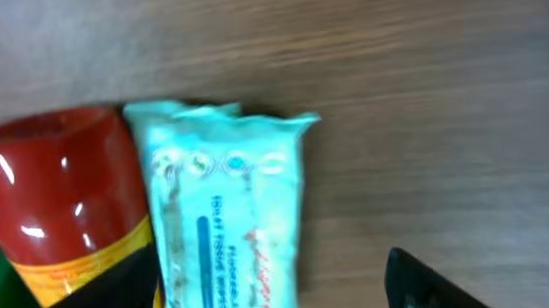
1. In this picture, how far from the camera is the surface at (476,149)? Measure in inches.
It's 6.2 inches away.
2. In this picture, how far from the camera is the surface at (211,176)? Measure in inches.
It's 5.4 inches away.
3. In this picture, how far from the camera is the surface at (226,63)? Measure in inches.
It's 6.0 inches away.
4. In this picture, how far from the camera is the surface at (351,214)? Measure in inches.
It's 6.8 inches away.
5. In this picture, how far from the camera is the surface at (322,250)? Measure in inches.
It's 7.1 inches away.
6. In this picture, how far from the camera is the surface at (238,6)? Measure in inches.
It's 5.7 inches away.
7. I need the actual distance from the surface at (4,287) to the surface at (476,149), not the on-screen one. Measure in inches.
It comes to 9.2 inches.
